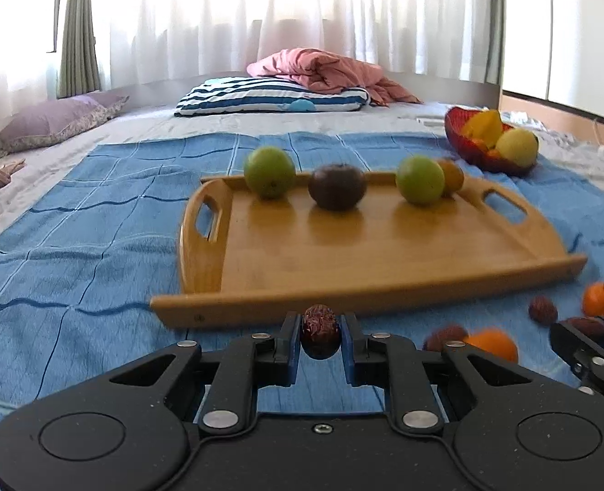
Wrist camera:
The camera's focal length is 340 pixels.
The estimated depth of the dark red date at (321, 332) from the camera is 12.8 cm.
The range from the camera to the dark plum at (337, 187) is 35.2 cm.
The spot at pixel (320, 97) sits 111.0 cm from the camera.
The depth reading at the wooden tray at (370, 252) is 29.9 cm.
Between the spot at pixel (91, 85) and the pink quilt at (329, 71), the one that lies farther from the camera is the spot at pixel (91, 85).
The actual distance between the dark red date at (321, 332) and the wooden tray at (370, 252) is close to 18.1 cm.
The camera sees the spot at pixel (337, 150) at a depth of 60.2 cm.
